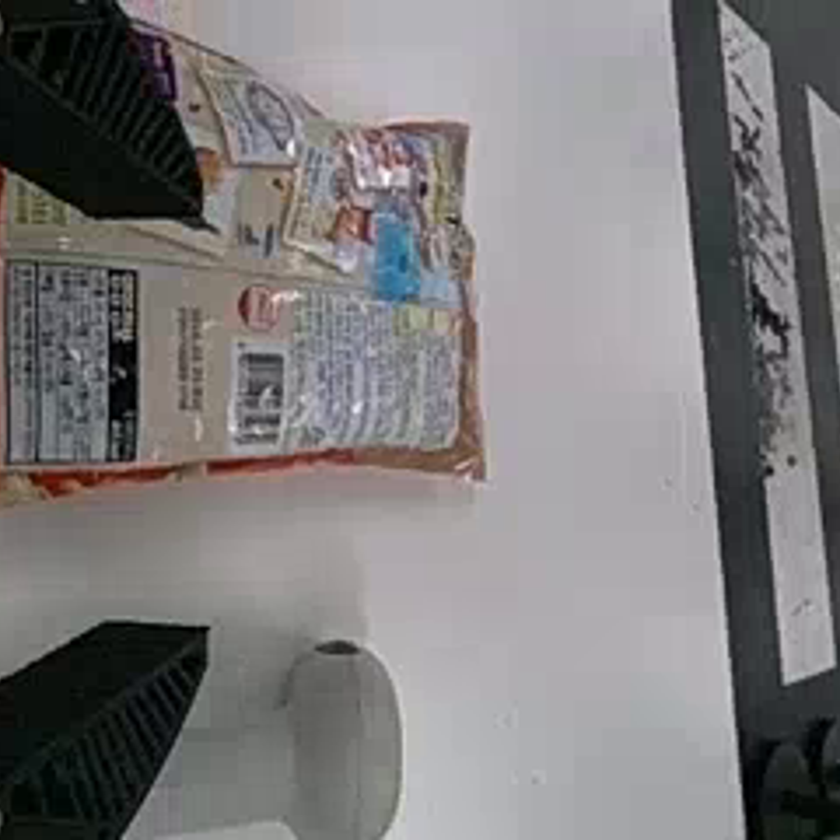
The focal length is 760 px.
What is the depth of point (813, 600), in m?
2.436
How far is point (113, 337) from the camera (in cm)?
22.9
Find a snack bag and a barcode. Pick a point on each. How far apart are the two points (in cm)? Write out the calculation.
Snack bag: pixel (138, 351), depth ~ 23.3 cm
Barcode: pixel (260, 365), depth ~ 26.0 cm
Gap in the image plane ~ 3.0 cm
Depth gap = 26.0 - 23.3 = 2.7 cm
Straight-line distance = sqrt(gap in the image plane**2 + depth gap**2) = sqrt(3.0**2 + 2.7**2) = 4.0 cm
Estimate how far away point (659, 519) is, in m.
0.506
